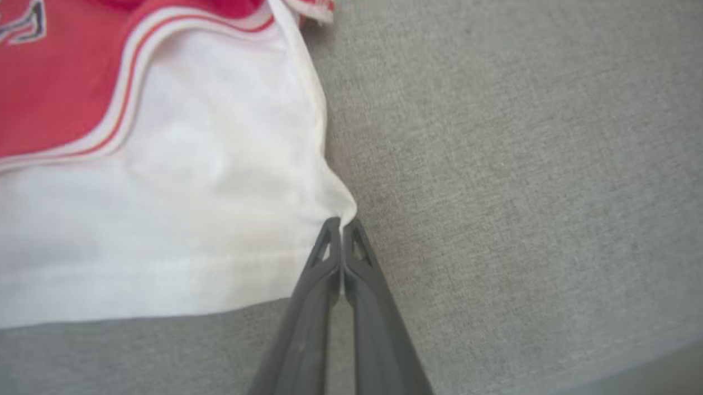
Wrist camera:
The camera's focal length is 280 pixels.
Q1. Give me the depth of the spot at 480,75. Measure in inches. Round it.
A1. Around 5 inches.

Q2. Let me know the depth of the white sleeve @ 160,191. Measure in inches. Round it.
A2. Estimated at 4 inches.

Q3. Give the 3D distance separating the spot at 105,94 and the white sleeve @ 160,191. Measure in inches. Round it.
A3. Approximately 2 inches.

